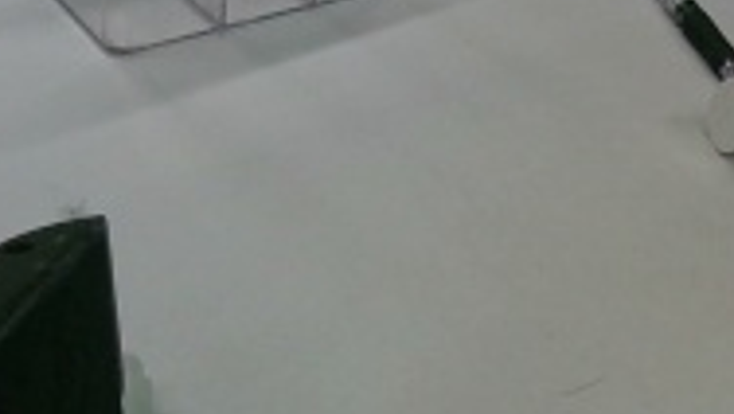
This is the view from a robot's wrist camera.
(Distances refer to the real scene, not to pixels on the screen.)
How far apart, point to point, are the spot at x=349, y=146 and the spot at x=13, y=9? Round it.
0.14 m

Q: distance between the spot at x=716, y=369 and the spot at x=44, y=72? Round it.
I'd say 0.23 m.

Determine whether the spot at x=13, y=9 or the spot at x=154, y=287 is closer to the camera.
The spot at x=154, y=287 is closest.

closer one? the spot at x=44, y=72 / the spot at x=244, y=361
The spot at x=244, y=361 is closer.

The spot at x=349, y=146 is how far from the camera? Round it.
Around 0.28 m.

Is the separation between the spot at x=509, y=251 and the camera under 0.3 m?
yes

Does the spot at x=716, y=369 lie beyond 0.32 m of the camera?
no

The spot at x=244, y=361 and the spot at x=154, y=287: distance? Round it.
roughly 0.03 m

